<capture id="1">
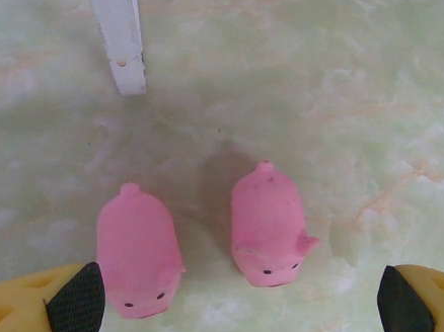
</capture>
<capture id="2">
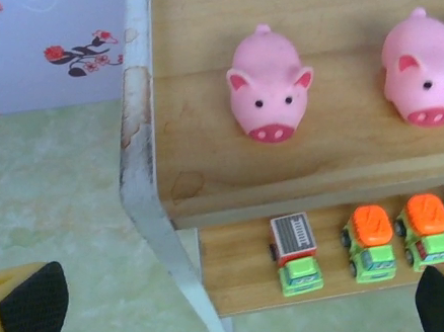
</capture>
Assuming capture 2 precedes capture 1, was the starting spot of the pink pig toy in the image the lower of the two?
no
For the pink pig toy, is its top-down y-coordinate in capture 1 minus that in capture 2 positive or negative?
positive
